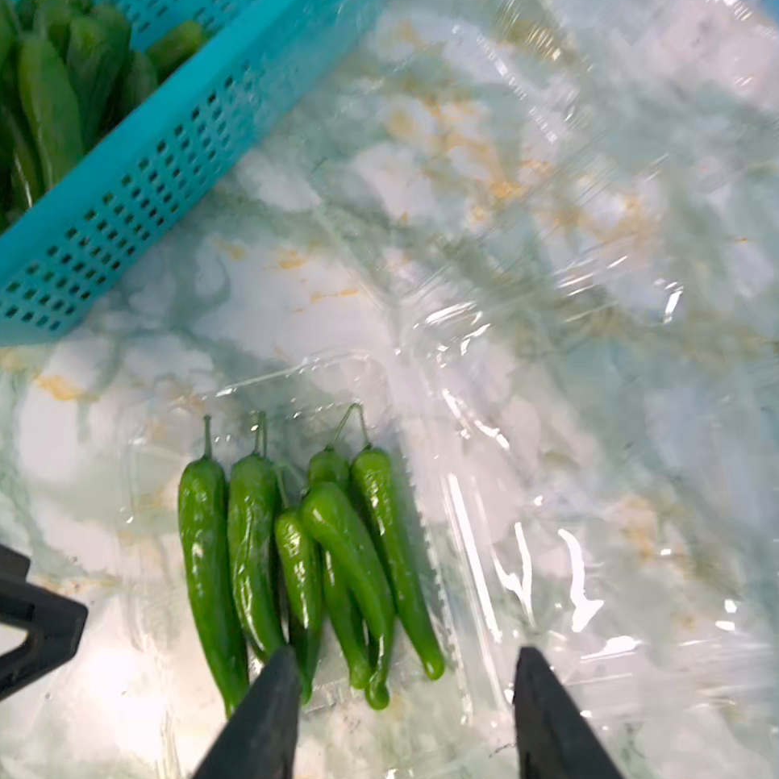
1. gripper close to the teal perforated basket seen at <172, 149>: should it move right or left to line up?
left
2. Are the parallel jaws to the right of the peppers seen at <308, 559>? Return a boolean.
True
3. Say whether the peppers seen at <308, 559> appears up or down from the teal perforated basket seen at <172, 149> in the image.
down
